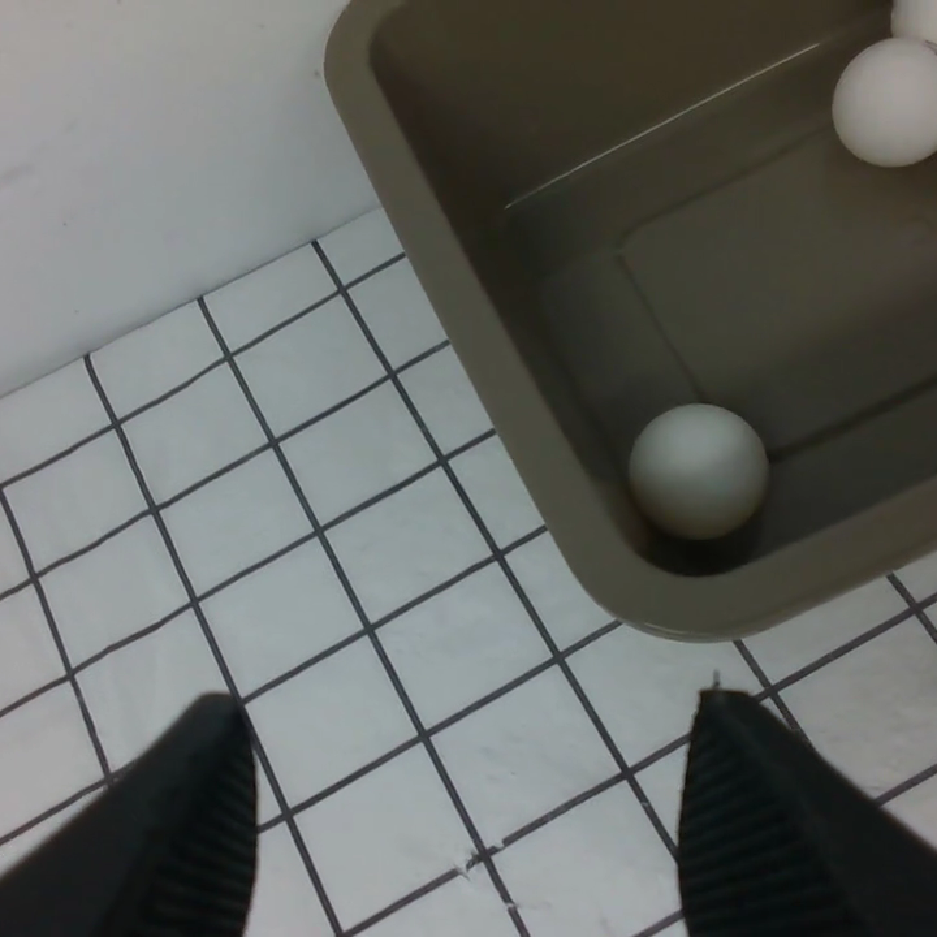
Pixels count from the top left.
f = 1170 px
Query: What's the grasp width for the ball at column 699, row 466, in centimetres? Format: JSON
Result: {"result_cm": 4.1}
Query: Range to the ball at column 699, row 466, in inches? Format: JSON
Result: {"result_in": 13.7}
